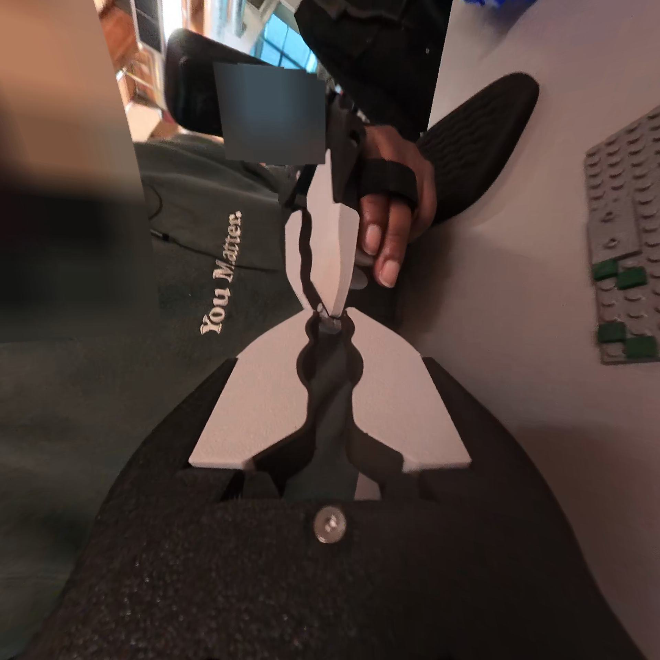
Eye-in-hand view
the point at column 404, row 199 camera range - 168 mm
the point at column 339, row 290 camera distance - 139 mm
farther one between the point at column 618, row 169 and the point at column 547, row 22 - The point at column 547, row 22
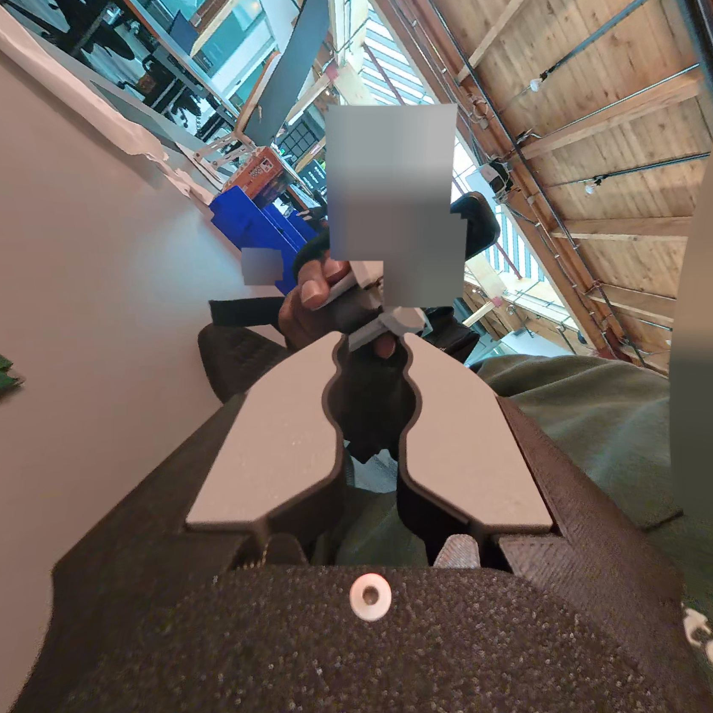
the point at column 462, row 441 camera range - 79 mm
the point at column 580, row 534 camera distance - 59 mm
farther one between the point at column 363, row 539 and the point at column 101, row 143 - The point at column 101, row 143
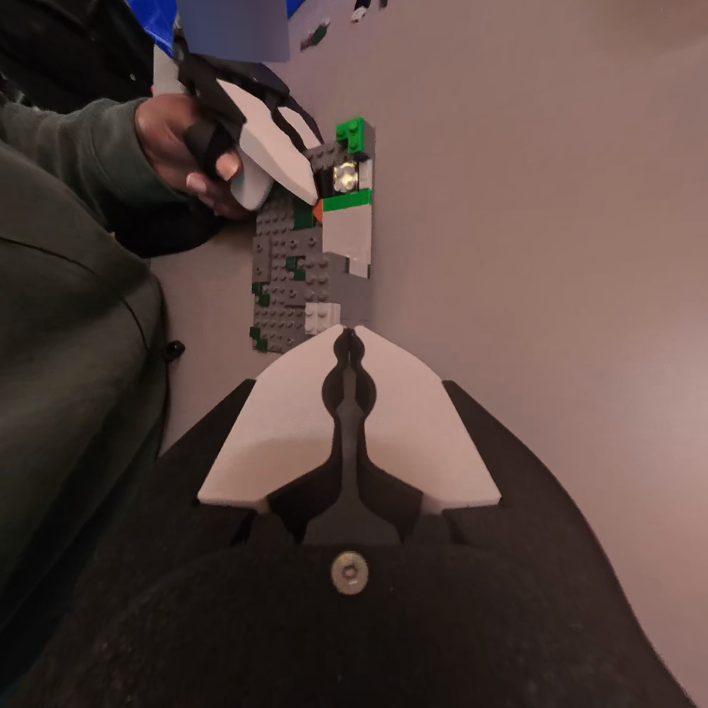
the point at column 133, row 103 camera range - 241 mm
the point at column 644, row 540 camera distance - 123 mm
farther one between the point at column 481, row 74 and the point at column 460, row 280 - The point at column 481, row 74
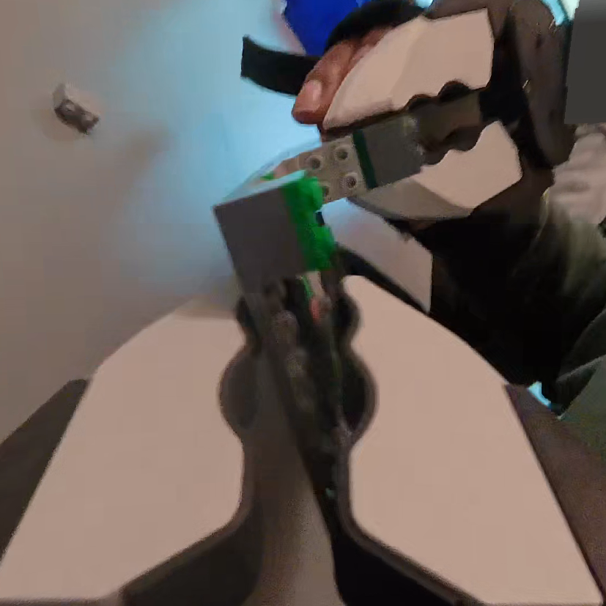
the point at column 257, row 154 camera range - 384 mm
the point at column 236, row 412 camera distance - 95 mm
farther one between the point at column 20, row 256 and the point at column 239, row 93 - The point at column 239, row 93
